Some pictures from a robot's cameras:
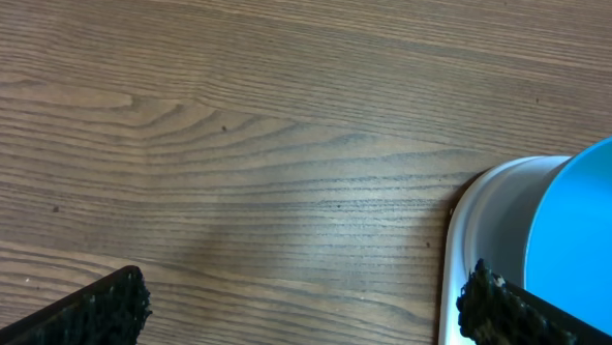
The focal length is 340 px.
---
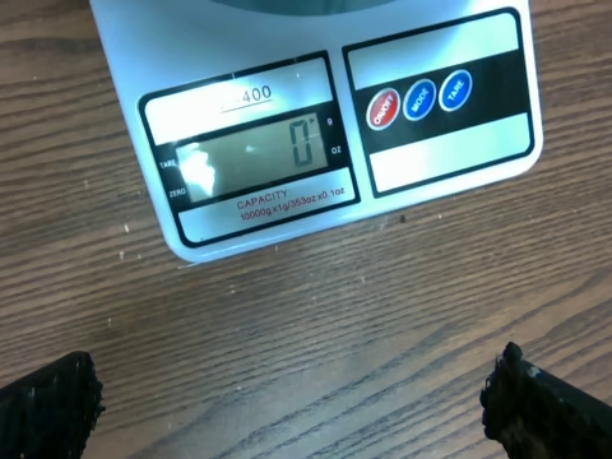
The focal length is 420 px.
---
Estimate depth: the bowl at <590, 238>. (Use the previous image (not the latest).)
It's about 21.1 cm away.

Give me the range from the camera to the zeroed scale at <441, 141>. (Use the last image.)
It's about 15.8 cm away.

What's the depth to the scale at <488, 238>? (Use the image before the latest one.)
Roughly 19.4 cm.

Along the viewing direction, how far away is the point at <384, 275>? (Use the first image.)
I'd say 24.3 cm.

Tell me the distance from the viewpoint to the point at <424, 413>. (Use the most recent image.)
Maybe 18.2 cm.

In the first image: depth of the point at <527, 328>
It's 7.2 cm away.

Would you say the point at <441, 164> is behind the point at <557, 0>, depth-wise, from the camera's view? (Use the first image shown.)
nope

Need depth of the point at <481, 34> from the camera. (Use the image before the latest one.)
The camera is 29.2 cm from the point at <481, 34>.

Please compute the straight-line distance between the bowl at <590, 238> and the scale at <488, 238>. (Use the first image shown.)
7.8 cm or so.

